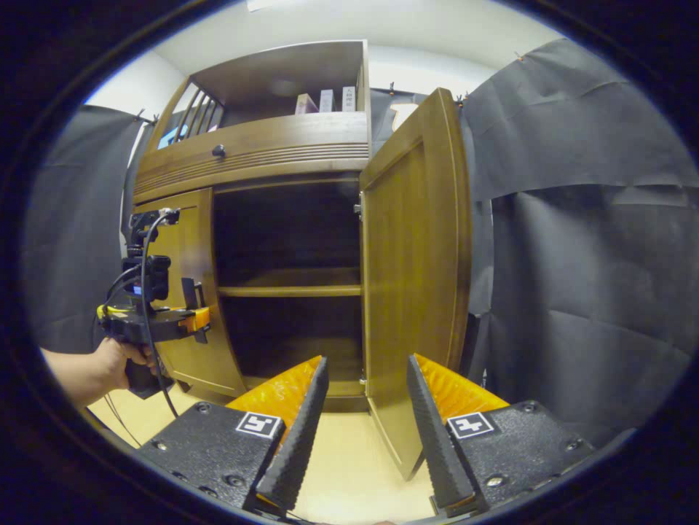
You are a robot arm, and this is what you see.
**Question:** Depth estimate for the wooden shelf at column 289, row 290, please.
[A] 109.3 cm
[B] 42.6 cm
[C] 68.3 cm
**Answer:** B

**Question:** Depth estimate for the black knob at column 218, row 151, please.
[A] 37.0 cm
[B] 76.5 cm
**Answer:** A

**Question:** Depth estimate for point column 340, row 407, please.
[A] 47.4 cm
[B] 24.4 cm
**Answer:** A

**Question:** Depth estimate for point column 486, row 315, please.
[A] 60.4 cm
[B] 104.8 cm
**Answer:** B

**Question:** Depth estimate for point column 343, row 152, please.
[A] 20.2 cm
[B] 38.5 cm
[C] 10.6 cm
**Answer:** B

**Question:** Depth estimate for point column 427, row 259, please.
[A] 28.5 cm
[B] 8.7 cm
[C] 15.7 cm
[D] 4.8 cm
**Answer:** C

